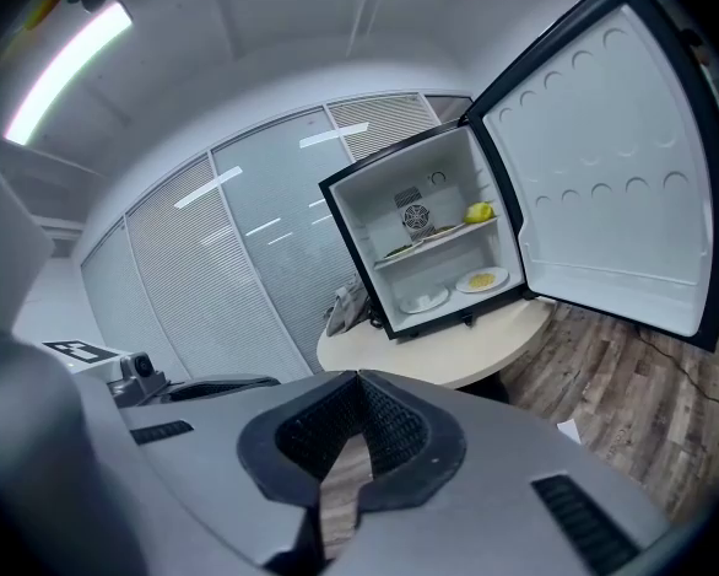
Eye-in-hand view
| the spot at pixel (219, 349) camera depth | 133.0 centimeters |
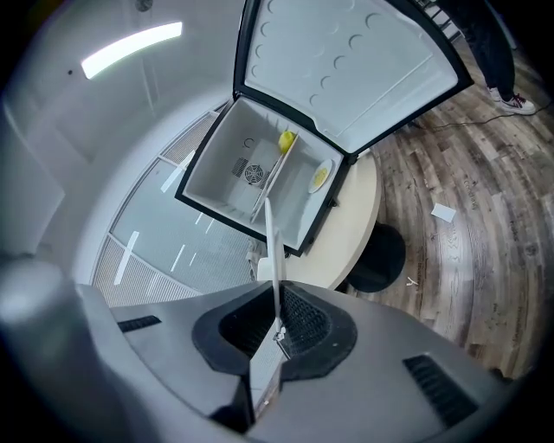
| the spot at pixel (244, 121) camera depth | 44.9 centimeters |
